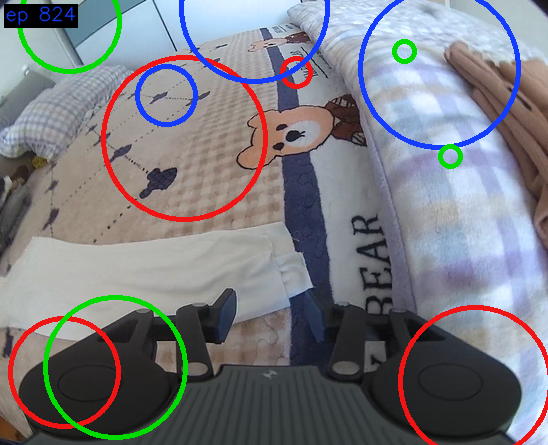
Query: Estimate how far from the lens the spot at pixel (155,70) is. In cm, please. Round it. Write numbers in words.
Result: Ninety-five centimetres.
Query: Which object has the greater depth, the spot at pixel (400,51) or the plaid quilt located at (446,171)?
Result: The spot at pixel (400,51).
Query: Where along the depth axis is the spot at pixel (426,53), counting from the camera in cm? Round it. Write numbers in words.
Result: Eighteen centimetres.
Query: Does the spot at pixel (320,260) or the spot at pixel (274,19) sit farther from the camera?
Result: The spot at pixel (274,19).
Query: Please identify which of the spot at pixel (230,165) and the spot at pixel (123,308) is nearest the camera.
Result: The spot at pixel (123,308).
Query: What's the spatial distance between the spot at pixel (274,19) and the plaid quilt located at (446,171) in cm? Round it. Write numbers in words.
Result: One hundred seventy-three centimetres.
